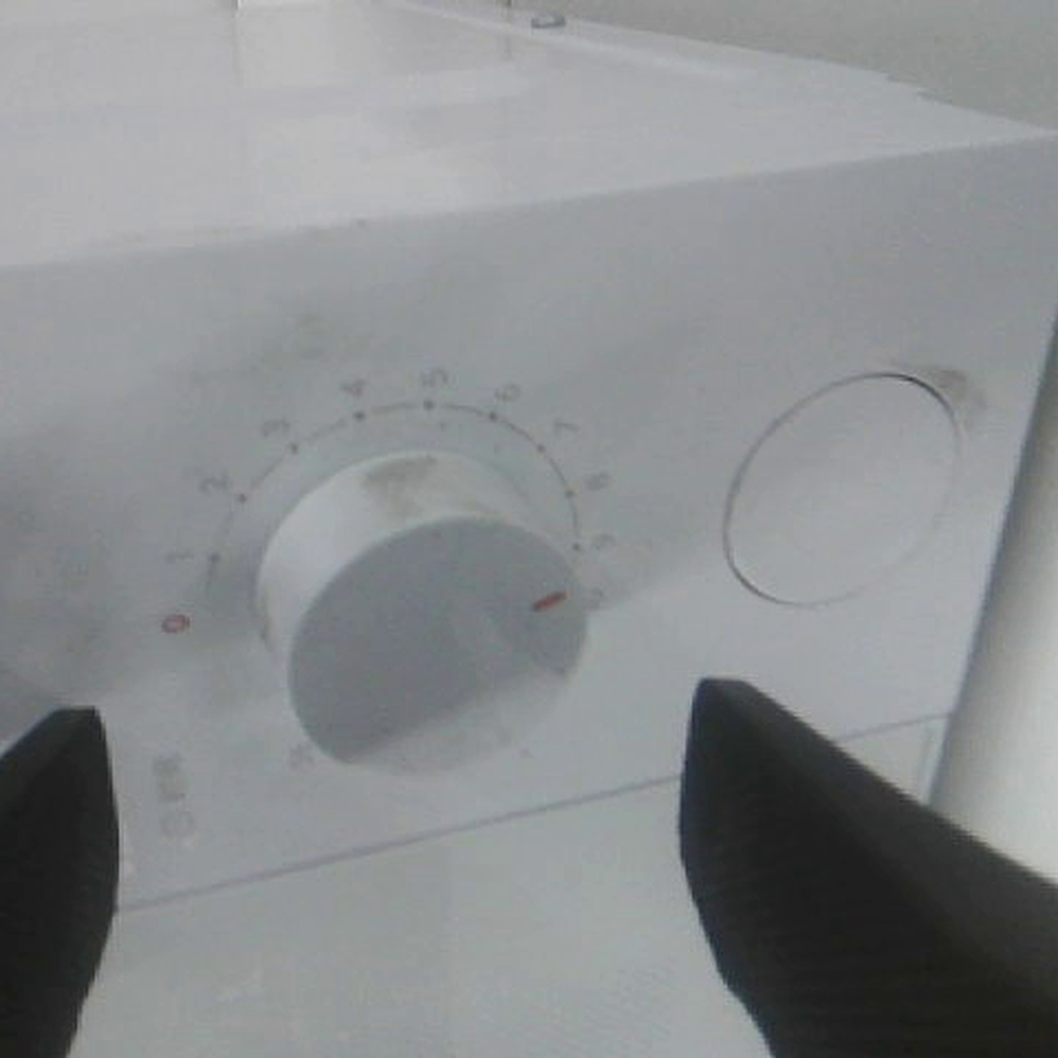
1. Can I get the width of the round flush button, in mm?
34
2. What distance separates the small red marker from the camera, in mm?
127
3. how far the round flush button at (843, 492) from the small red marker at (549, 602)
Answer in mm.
50
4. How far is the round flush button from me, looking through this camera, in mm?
149
